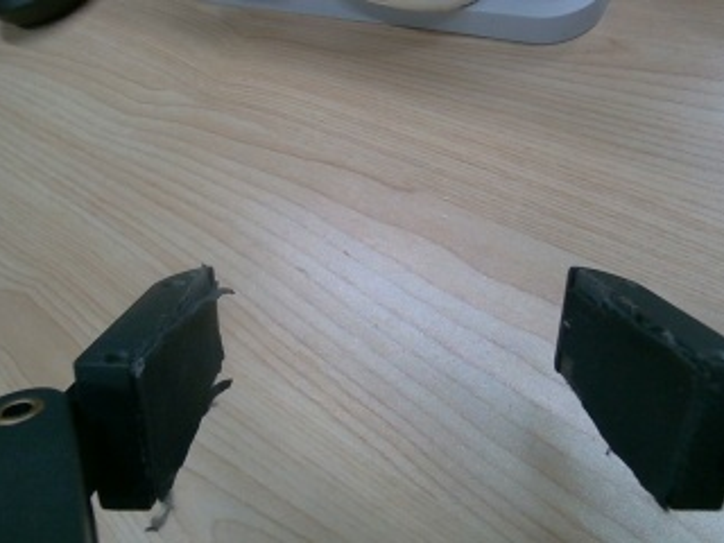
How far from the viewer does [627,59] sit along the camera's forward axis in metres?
0.19

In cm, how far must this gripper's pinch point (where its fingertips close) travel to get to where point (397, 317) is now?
5.1

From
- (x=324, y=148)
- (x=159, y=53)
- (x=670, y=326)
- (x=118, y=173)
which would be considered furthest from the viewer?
(x=159, y=53)

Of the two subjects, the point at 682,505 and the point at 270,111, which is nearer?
the point at 682,505

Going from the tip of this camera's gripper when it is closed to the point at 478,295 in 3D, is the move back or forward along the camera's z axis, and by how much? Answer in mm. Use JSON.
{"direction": "forward", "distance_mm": 47}

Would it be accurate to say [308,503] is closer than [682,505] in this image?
No

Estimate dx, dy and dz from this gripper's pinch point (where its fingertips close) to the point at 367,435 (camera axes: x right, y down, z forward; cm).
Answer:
(-0.4, 4.3, 3.4)

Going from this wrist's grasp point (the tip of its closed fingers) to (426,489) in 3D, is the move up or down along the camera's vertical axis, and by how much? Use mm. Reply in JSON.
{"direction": "down", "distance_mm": 54}

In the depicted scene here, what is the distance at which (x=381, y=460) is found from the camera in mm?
142

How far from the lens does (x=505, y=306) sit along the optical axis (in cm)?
15.6

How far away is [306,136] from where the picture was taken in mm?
213

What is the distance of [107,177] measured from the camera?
0.23m

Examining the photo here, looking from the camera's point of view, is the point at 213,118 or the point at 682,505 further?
the point at 213,118

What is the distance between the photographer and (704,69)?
0.589 ft

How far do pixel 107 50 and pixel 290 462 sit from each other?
0.27 meters

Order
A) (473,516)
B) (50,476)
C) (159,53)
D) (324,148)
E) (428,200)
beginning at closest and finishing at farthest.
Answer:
(50,476)
(473,516)
(428,200)
(324,148)
(159,53)

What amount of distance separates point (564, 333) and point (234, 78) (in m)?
0.21

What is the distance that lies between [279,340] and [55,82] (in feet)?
0.79

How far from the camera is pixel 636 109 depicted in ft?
0.58

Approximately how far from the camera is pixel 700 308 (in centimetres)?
14.1

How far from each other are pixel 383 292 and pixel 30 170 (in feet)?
0.69

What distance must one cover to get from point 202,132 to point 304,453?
159 mm

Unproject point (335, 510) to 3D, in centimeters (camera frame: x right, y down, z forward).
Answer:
(-0.7, 6.8, 13.9)

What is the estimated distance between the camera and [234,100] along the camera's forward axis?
9.37 inches

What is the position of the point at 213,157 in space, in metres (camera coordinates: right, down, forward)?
(-0.068, -0.052, 0.222)

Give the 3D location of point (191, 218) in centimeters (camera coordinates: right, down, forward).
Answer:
(-7.3, -2.3, 20.7)

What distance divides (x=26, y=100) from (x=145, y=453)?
0.31m
